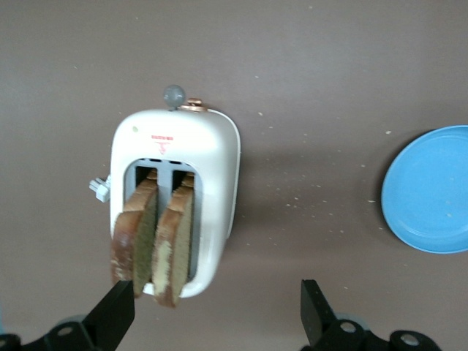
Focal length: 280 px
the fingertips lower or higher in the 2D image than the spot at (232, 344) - Higher
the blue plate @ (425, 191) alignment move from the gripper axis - Right 30.4 centimetres / up 1.7 centimetres
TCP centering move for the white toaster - Left 3.5 centimetres / up 9.2 centimetres
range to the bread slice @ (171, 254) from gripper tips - 9.8 centimetres
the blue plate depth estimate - 43.8 centimetres
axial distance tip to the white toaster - 13.6 centimetres
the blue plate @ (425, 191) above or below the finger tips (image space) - Above
